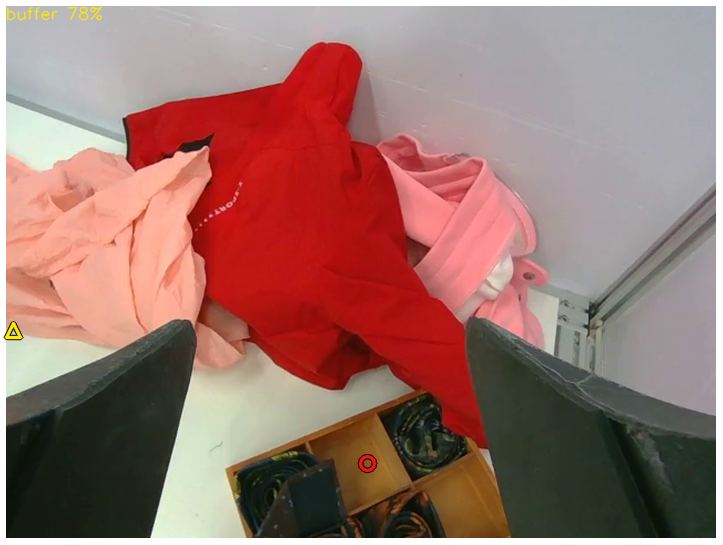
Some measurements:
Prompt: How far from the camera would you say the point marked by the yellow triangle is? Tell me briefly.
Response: Approximately 22.4 inches.

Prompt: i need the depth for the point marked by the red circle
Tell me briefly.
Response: 21.4 inches.

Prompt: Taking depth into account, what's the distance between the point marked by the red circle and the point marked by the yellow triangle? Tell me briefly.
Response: ~18.3 inches

